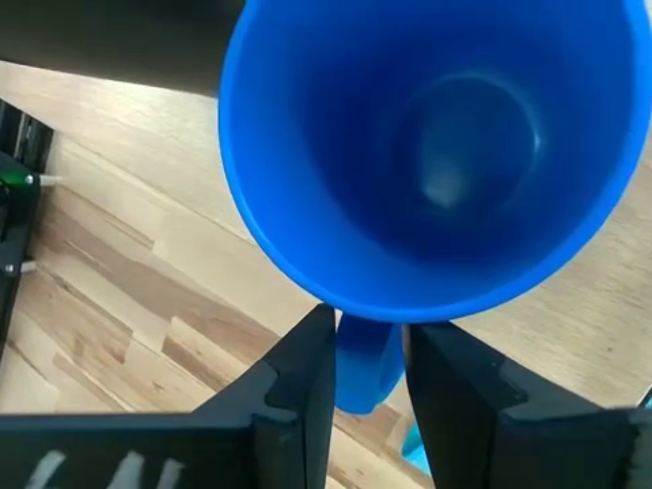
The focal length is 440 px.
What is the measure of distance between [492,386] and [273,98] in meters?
0.074

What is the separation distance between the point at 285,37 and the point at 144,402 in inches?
17.99

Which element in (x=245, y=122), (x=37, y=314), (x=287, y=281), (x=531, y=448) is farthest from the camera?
(x=37, y=314)

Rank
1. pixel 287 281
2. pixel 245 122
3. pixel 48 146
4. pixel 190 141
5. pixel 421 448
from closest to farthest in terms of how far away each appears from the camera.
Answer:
pixel 245 122 → pixel 190 141 → pixel 421 448 → pixel 287 281 → pixel 48 146

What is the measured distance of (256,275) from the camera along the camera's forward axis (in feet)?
1.270

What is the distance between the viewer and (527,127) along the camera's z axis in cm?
12.7

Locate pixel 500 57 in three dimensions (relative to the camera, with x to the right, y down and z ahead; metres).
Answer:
(0.048, -0.051, 0.119)

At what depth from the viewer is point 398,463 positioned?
35.0cm

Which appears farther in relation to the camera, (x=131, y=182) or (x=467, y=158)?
(x=131, y=182)

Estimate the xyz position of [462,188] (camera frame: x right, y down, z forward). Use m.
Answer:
(0.043, -0.018, 0.137)

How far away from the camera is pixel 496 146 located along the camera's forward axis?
132mm

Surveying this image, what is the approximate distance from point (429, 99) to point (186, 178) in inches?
5.29

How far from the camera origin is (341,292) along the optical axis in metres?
0.081

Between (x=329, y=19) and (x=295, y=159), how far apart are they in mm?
34

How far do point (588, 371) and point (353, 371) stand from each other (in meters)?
0.109

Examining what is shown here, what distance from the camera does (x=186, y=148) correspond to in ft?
0.723

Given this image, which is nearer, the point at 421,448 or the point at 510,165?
the point at 510,165

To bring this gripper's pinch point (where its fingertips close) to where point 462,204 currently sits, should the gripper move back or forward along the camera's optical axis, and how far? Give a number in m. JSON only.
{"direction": "forward", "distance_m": 0.029}

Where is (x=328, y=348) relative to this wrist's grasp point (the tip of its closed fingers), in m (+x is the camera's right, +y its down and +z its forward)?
(-0.011, 0.001, -0.026)

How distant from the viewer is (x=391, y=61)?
0.125m

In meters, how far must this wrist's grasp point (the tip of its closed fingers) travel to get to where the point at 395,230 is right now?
0.031

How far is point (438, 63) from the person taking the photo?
129mm

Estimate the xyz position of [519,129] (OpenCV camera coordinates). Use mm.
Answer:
(57, -34, 128)

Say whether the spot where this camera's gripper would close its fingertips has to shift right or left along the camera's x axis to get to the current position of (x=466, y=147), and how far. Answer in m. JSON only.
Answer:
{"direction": "right", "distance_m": 0.032}

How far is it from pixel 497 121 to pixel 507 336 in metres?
0.083

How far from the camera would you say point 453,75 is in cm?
13.2

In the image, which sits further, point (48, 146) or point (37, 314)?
point (37, 314)
